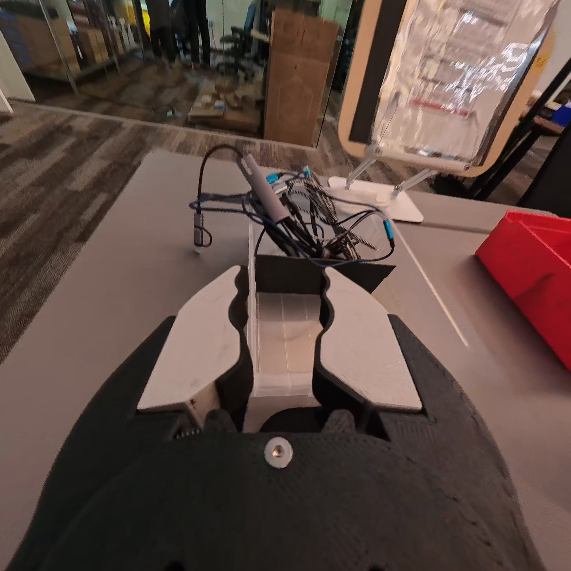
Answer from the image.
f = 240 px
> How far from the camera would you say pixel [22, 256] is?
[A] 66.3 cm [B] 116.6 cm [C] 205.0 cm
[B]
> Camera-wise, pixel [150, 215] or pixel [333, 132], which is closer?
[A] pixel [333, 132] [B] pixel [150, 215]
[B]
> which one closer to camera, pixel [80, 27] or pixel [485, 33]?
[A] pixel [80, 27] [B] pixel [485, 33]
[B]
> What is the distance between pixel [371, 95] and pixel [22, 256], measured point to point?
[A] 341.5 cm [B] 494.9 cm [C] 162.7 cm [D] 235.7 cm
[C]
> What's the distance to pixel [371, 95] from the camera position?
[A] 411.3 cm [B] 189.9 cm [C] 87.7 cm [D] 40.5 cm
[D]
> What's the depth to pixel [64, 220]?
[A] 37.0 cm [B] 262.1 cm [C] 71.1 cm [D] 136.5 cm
[D]
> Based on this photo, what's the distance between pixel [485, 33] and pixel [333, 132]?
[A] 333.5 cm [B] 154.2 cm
[A]
